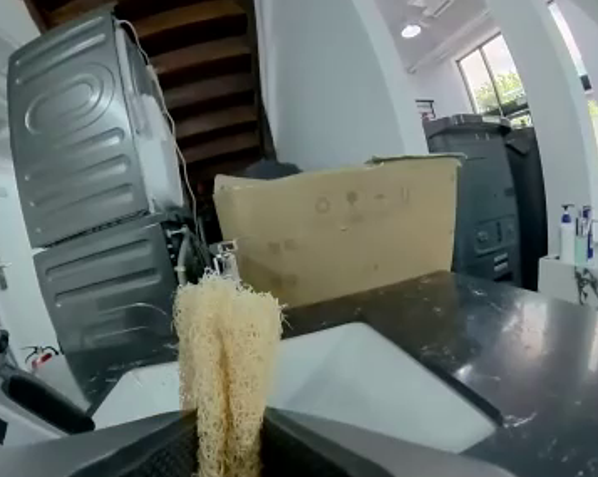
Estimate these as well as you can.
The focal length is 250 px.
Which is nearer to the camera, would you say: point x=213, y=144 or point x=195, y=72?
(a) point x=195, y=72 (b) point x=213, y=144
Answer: a
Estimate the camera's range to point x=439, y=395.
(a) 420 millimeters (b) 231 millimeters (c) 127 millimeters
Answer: b
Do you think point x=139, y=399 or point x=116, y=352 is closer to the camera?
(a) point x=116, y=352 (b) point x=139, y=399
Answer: b
